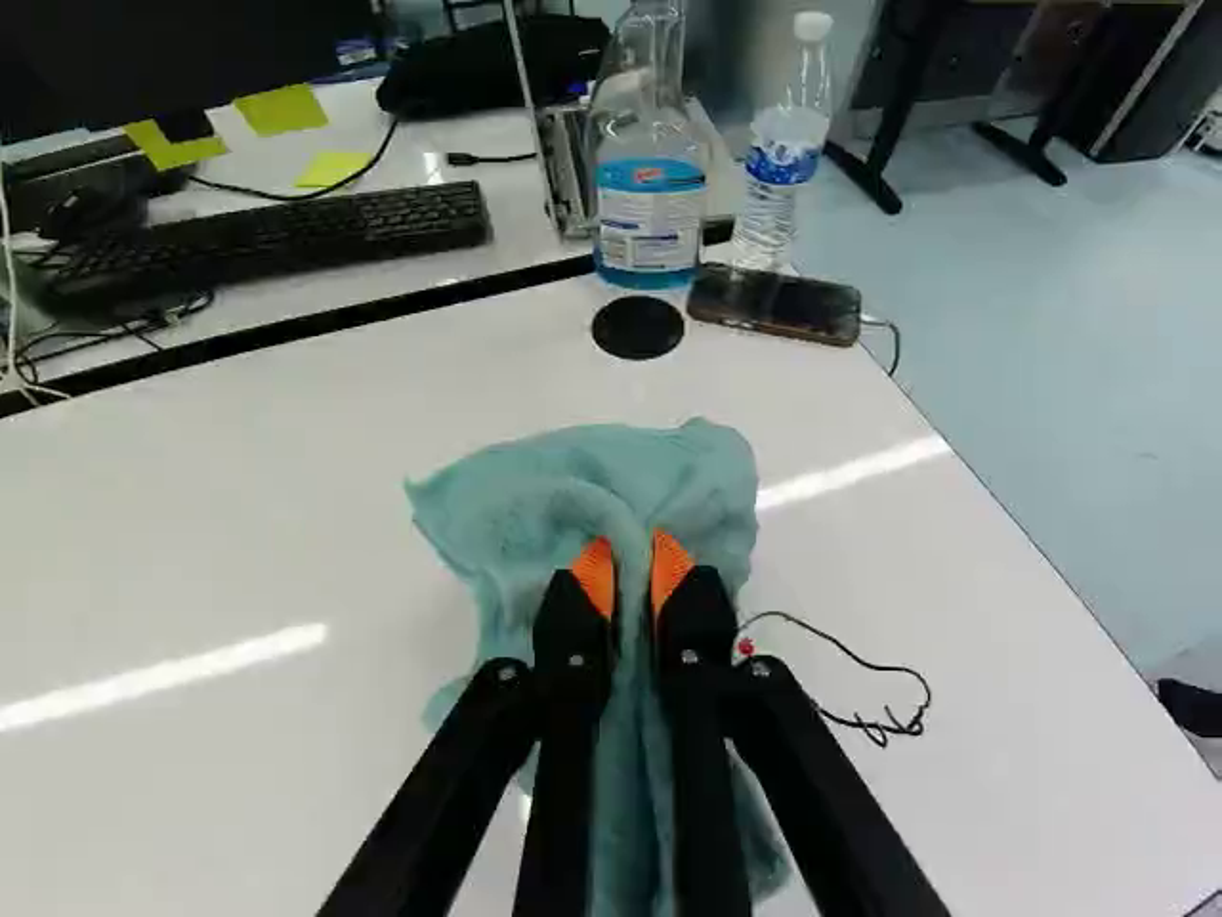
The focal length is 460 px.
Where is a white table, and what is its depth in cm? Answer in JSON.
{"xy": [212, 505], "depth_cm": 34.2}
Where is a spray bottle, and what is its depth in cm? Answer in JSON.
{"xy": [650, 214], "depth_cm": 40.6}
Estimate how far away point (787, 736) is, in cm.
10.5
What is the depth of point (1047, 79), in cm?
208.4
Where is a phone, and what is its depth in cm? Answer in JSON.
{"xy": [778, 308], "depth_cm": 44.1}
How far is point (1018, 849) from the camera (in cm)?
23.6
